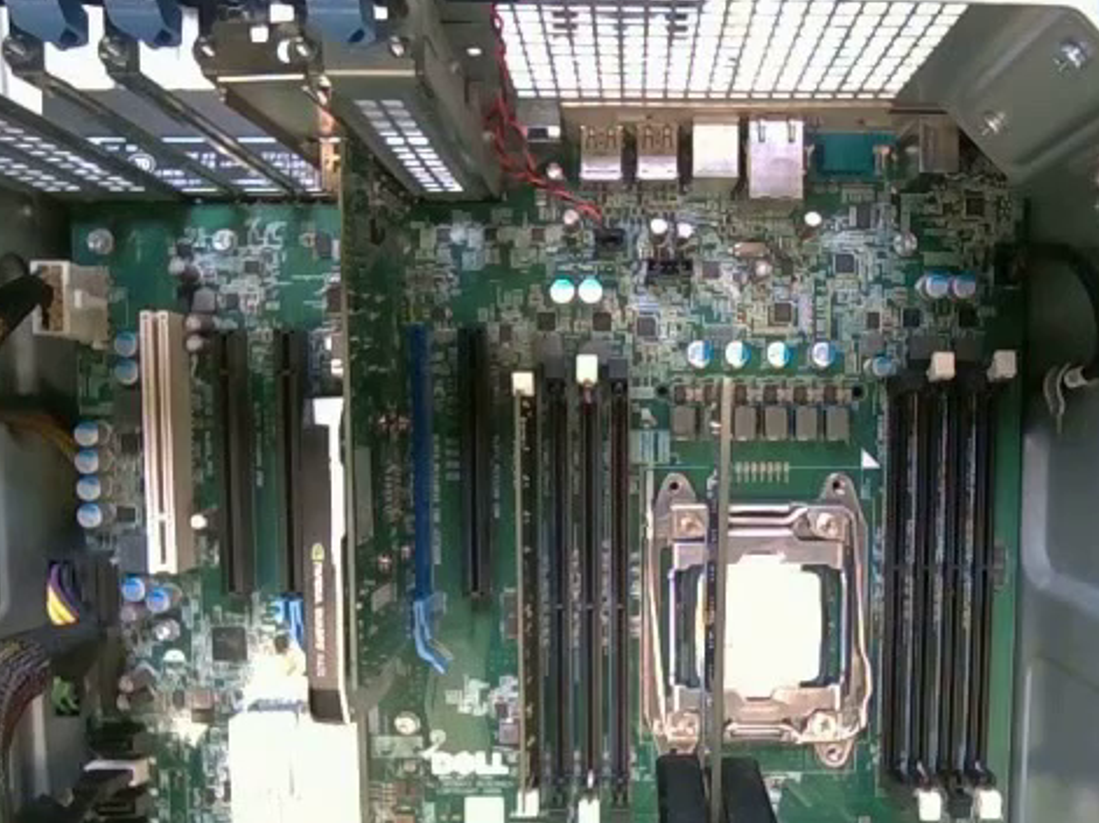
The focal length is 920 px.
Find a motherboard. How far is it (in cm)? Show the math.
Location: (465, 488)
Opposite edges: (123, 576), (1015, 517)
Apparent size = sqrt((1015 - 123)^2 + (576 - 517)^2) = 894 px
Real size: about 30.7 cm
Depth = focal length * real size / apparent size = 920 * 30.7 / 894 = 31.6 cm
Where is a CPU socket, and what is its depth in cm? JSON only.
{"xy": [796, 674], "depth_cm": 31.2}
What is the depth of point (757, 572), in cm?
31.0
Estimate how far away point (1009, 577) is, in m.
0.317
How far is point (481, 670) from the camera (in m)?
0.319
